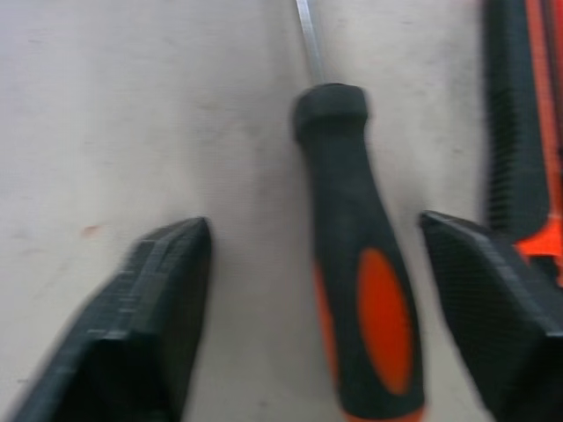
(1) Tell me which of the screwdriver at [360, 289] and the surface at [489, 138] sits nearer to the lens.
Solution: The screwdriver at [360, 289] is closest.
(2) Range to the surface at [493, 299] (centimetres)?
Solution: Depth: 6 centimeters.
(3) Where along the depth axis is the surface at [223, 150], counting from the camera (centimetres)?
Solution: Estimated at 10 centimeters.
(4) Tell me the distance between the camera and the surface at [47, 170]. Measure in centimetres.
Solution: The surface at [47, 170] sits about 10 centimeters away.
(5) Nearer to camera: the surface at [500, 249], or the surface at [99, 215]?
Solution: It's the surface at [500, 249].
